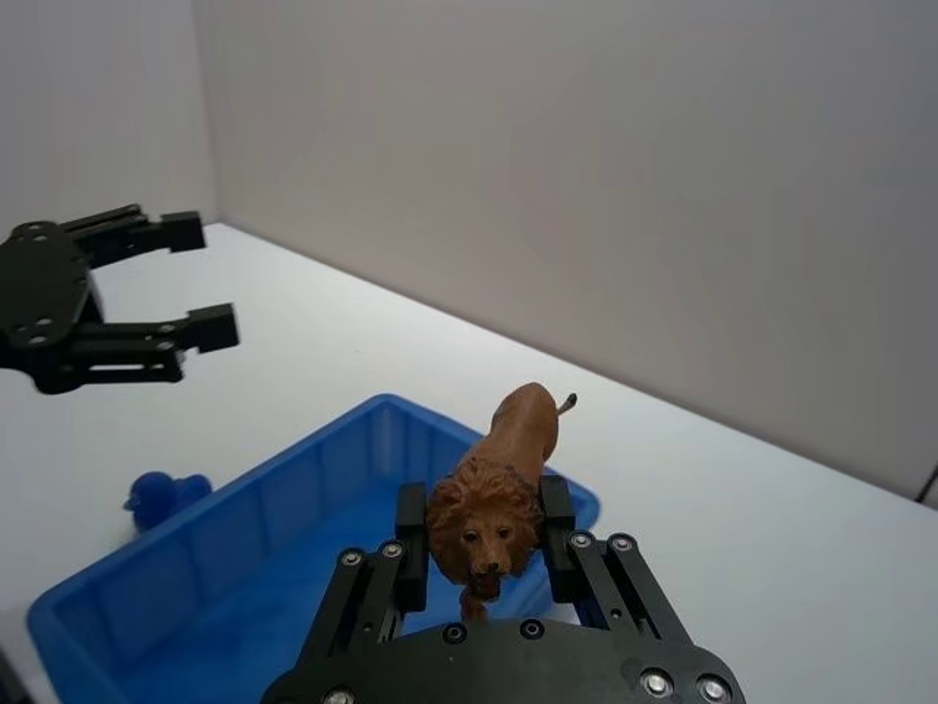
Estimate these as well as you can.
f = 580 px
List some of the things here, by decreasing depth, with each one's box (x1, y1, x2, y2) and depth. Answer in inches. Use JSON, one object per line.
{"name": "blue rubber duck", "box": [123, 472, 213, 532], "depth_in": 14.3}
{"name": "blue plastic bin", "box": [28, 396, 551, 704], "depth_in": 13.1}

